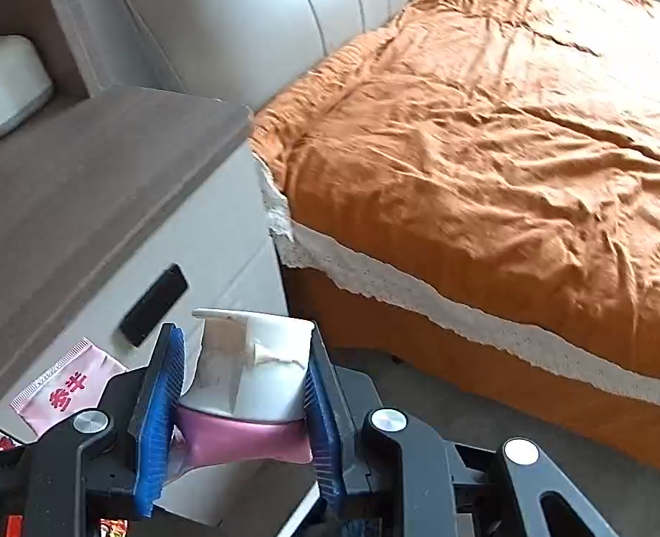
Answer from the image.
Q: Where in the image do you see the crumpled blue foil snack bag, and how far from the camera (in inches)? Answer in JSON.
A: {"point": null, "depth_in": null}
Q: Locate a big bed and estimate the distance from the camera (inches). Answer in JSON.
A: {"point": [566, 132], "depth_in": 29.5}
